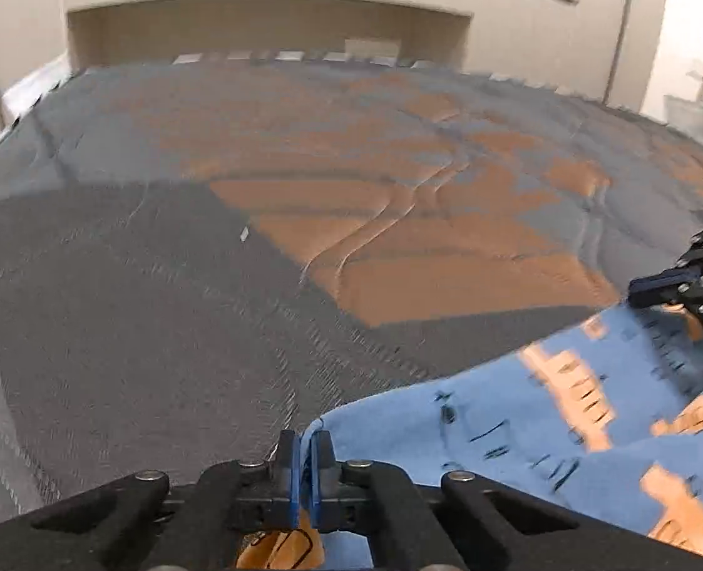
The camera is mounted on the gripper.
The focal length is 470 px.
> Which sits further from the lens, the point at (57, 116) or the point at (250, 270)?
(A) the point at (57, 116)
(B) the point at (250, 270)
(A)
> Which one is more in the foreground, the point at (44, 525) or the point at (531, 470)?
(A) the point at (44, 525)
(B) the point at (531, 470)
(A)
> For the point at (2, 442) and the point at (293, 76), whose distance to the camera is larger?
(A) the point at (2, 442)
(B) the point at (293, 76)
(B)
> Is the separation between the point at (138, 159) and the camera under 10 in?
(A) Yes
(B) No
(B)
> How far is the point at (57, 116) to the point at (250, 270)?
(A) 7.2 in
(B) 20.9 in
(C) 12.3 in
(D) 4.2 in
(B)
